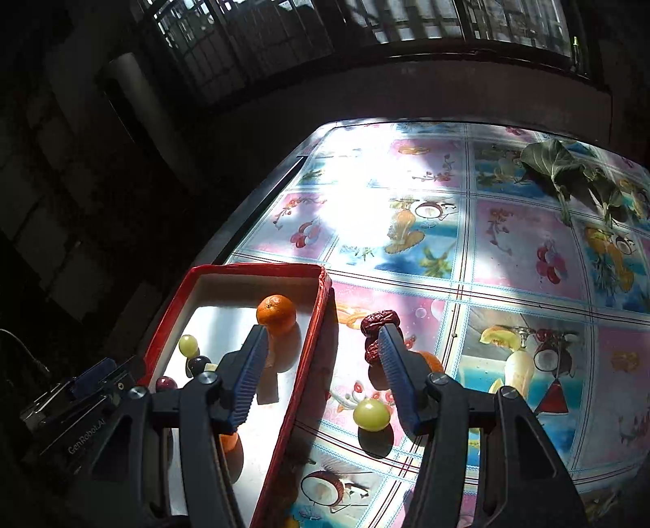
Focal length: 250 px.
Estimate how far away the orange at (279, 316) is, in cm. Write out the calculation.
Real size ≈ 3.5 cm
Endpoints: (262, 301), (291, 327)
Size in pixels = √((291 − 262)² + (327 − 301)²) = 39 px
Distance = focal length × real size / size in pixels = 250 × 3.5 / 39 = 22.4 cm
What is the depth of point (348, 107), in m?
1.095
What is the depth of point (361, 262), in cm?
26.0
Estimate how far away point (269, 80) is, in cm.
114.2
